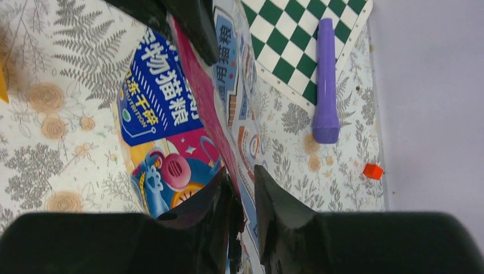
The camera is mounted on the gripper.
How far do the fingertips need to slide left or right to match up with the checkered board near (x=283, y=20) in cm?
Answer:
From here, 7.2 cm right.
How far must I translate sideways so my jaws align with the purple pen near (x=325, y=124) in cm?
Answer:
Should be 14.6 cm right.
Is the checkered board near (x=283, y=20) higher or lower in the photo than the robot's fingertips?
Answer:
In the photo, the checkered board near (x=283, y=20) appears higher than the robot's fingertips.
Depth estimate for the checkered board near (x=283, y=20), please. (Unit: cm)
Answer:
About 44.9 cm from the camera.
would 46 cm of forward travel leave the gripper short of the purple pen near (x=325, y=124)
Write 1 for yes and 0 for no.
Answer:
0
